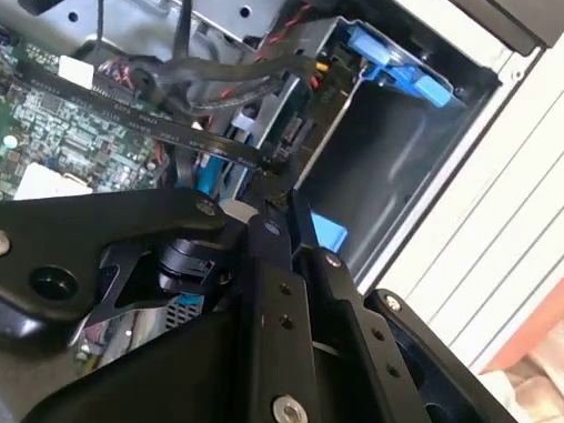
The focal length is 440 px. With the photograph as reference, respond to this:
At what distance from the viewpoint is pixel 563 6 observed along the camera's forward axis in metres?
0.17

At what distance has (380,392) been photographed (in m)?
0.07

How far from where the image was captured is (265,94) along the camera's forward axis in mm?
204

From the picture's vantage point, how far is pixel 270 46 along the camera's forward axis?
8.99 inches

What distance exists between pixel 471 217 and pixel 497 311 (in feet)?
0.38

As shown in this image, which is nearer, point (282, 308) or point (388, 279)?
point (282, 308)

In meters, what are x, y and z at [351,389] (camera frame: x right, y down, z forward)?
(0.013, 0.034, 0.083)

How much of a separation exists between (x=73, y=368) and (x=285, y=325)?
0.125ft

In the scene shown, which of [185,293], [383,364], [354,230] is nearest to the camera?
[383,364]

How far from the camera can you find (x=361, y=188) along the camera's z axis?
242 millimetres

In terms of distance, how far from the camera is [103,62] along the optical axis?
28.0cm

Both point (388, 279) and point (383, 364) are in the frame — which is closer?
point (383, 364)

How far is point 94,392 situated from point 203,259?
0.160ft

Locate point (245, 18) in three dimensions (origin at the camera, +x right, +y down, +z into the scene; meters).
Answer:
(-0.018, -0.093, 0.213)

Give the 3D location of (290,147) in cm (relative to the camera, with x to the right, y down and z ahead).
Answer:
(0.3, -2.7, 18.6)

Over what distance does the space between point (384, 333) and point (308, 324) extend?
0.02 metres

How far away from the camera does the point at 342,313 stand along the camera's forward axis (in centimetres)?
9.7

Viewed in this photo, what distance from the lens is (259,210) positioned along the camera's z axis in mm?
131

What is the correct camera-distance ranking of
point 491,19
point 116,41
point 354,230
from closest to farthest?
point 491,19, point 354,230, point 116,41

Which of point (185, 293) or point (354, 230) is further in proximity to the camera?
point (354, 230)

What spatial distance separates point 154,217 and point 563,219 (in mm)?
429

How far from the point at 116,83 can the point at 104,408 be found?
260 millimetres

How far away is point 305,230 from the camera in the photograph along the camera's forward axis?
13.6cm
